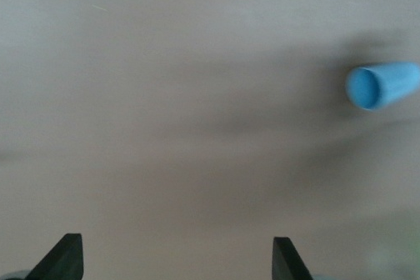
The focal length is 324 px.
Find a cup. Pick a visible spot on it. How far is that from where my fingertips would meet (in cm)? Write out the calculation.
Where the fingertips would meet: pixel (178, 254), depth ≈ 16.4 cm
Cup: pixel (384, 84), depth ≈ 54.4 cm
Ahead = object depth - fingertip depth = 54.4 - 16.4 = 38.0 cm
Right of the fingertips ≈ 32.6 cm
Down from the fingertips ≈ -14.4 cm
Straight-line distance = √(ahead² + right² + down²) = √(38.0² + 32.6² + (-14.4)²) = 52.1 cm
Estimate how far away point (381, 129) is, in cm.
66.0
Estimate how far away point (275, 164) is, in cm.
61.7
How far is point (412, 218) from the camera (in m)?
0.75
